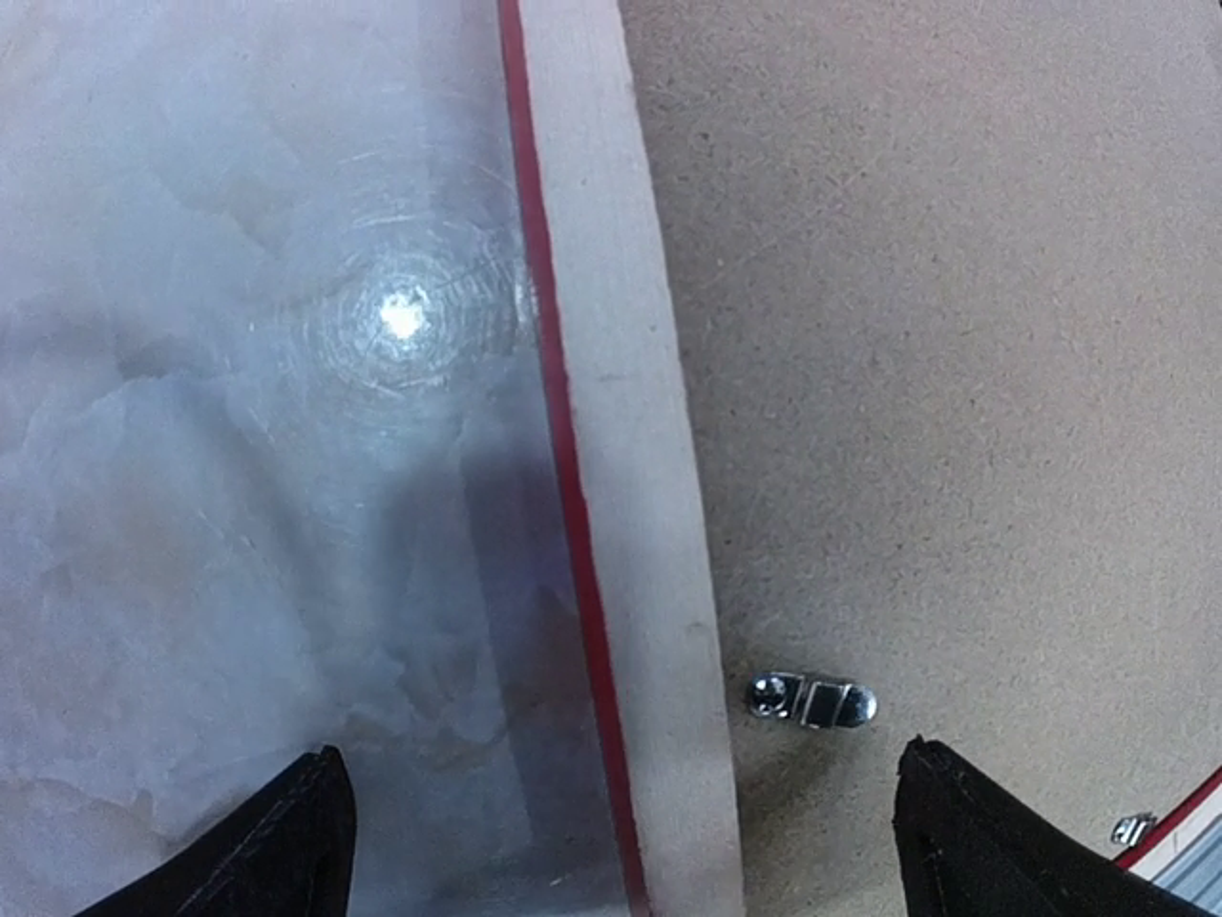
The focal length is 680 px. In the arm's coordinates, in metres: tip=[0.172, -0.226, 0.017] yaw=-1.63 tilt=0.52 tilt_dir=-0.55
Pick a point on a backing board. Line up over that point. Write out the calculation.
Backing board: pixel (955, 306)
Where the gripper would land: (621, 793)
Offset right in the image: about 0.065 m
Offset up in the image: about 0.078 m
Image right, in the arm's axes = (cos(yaw), sin(yaw)) = (cos(-1.63), sin(-1.63)) = (-0.059, -0.998)
Image up, in the arm's axes = (-sin(yaw), cos(yaw)) = (0.998, -0.059)
Move = offset right * image right + offset up * image up = 0.065 * (-0.059, -0.998) + 0.078 * (0.998, -0.059) = (0.074, -0.069) m
Target = tip + move = (0.172, -0.226) + (0.074, -0.069) = (0.246, -0.295) m
Distance to move = sqrt(0.074^2 + (-0.069)^2) = 0.101 m
Already lined up (within 0.02 m)? 0.101 >= 0.02, so no
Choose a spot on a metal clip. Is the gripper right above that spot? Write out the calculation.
Metal clip: pixel (812, 702)
Where the gripper would land: (621, 793)
Offset right in the image: about 0.033 m
Offset up in the image: about 0.011 m
Image right, in the arm's axes = (cos(yaw), sin(yaw)) = (cos(-1.63), sin(-1.63)) = (-0.059, -0.998)
Image up, in the arm's axes = (-sin(yaw), cos(yaw)) = (0.998, -0.059)
Move = offset right * image right + offset up * image up = 0.033 * (-0.059, -0.998) + 0.011 * (0.998, -0.059) = (0.009, -0.034) m
Target = tip + move = (0.172, -0.226) + (0.009, -0.034) = (0.181, -0.260) m
Distance to move = sqrt(0.009^2 + (-0.034)^2) = 0.035 m
Lined up (within 0.02 m)? 0.035 >= 0.02, so no
